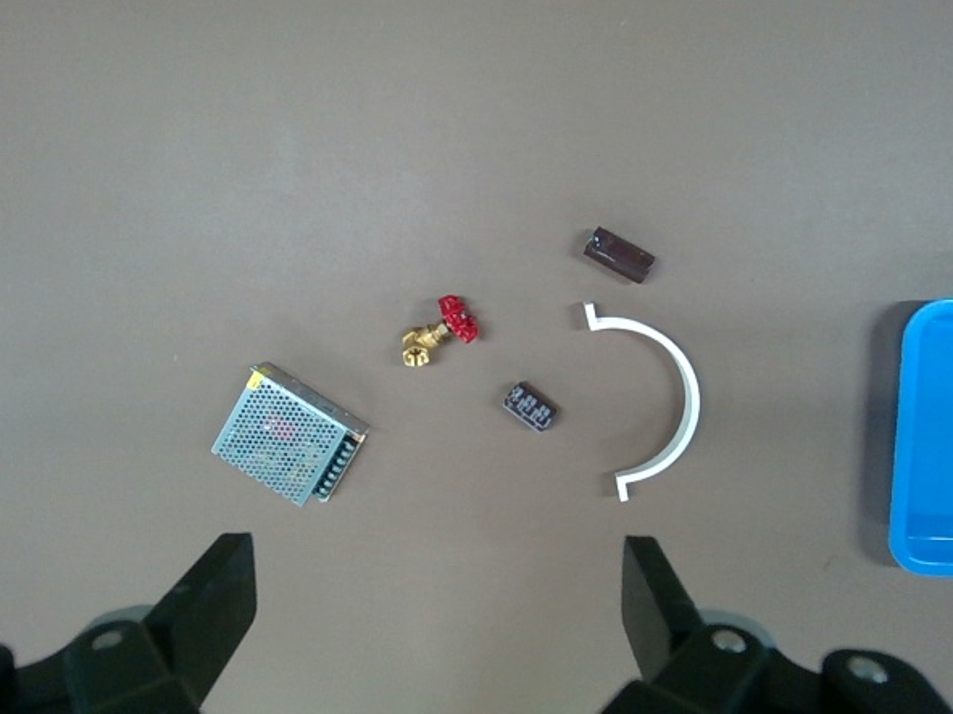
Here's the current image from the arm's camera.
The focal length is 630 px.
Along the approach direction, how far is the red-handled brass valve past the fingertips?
426mm
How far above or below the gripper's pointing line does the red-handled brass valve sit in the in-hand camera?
up: 38mm
